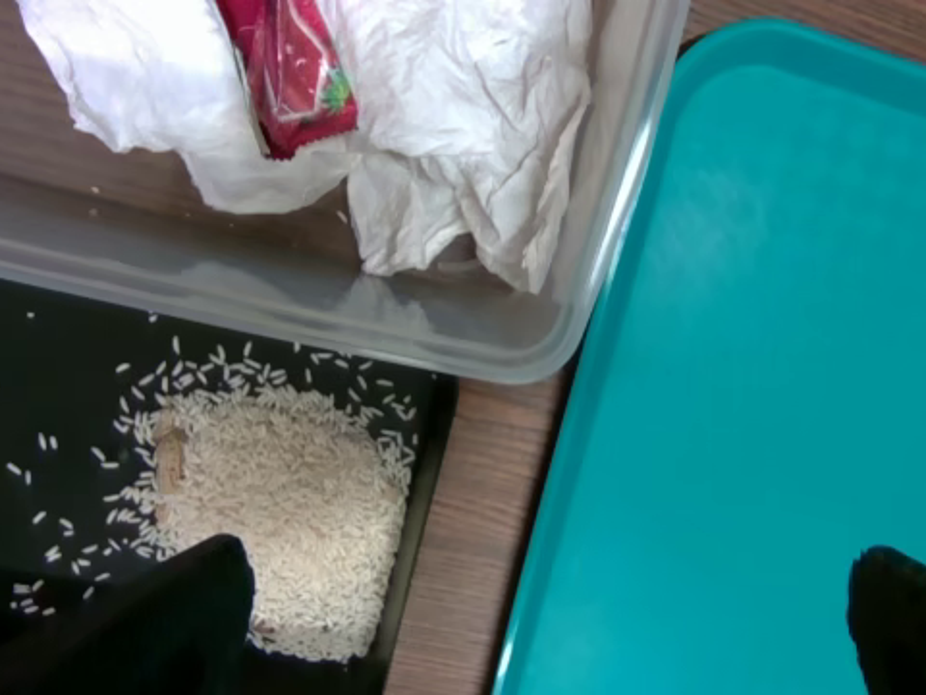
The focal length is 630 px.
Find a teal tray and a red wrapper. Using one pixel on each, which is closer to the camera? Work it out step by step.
Teal tray: at (874, 369), depth ≈ 29.9 cm
Red wrapper: at (305, 109), depth ≈ 21.9 cm
Comparison: 21.9 < 29.9
Answer: red wrapper
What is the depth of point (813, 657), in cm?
32.8
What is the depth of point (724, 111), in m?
0.268
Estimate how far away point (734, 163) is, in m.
0.272
